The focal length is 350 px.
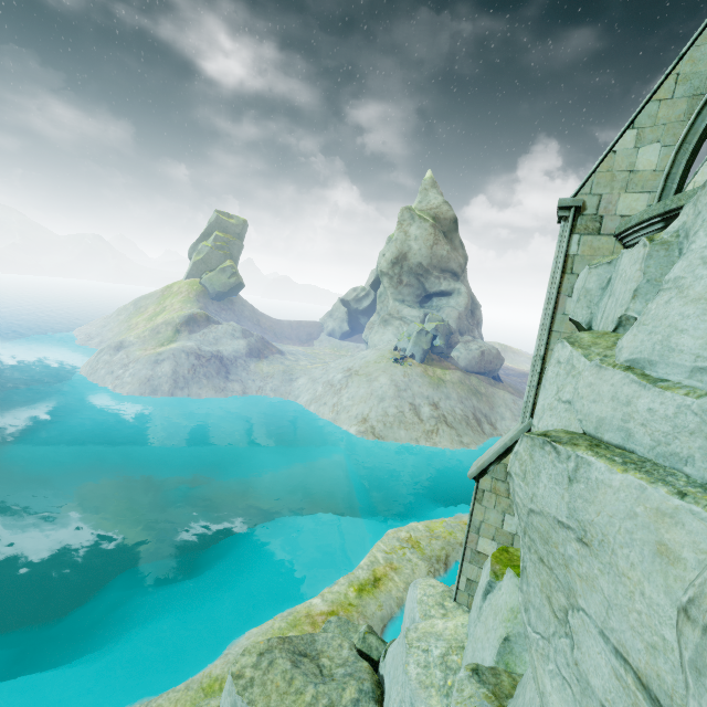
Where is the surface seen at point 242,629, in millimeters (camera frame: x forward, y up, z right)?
(14375, -11208, -4515)

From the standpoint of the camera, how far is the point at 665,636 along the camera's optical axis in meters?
1.48

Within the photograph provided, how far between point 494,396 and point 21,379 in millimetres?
64297

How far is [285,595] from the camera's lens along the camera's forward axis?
643 inches

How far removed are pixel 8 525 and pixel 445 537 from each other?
3175 cm

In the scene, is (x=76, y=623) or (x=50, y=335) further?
(x=50, y=335)

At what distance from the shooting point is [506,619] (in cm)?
589

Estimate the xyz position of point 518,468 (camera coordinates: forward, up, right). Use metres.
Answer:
(2.60, -0.85, 1.21)

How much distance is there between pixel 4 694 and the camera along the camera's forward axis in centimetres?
1114

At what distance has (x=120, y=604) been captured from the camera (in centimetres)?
1734

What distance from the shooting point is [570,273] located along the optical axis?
7555 millimetres

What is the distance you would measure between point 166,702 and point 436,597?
9036 millimetres

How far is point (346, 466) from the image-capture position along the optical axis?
31.5 metres

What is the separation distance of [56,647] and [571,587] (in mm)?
22497

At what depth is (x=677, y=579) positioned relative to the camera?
146 cm

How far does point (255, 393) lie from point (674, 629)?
43.4m

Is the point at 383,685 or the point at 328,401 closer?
the point at 383,685

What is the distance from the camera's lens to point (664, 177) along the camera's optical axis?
21.7 ft

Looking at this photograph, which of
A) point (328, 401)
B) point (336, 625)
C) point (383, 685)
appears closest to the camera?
point (383, 685)

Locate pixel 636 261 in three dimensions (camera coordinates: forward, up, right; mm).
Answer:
(3807, 993, 3051)

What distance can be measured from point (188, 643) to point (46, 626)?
8.65 metres

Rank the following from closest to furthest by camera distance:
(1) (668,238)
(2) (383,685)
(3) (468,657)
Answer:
(1) (668,238) → (3) (468,657) → (2) (383,685)

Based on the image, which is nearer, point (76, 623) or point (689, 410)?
point (689, 410)
